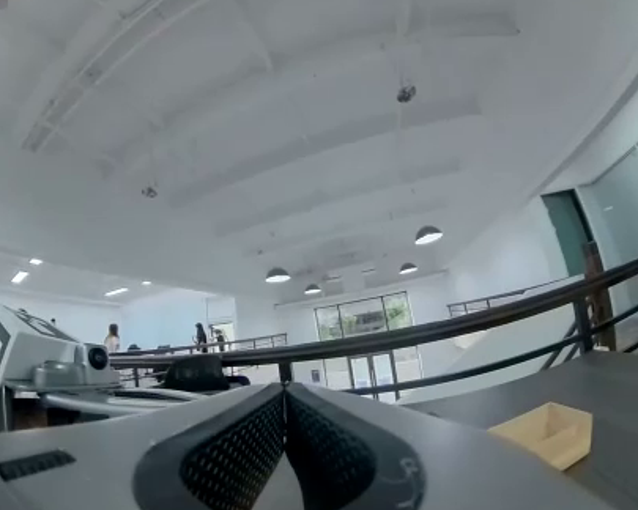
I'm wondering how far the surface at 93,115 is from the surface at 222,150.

1.69 m

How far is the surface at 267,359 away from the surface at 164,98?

2.85 m

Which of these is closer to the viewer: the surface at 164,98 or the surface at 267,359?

the surface at 267,359

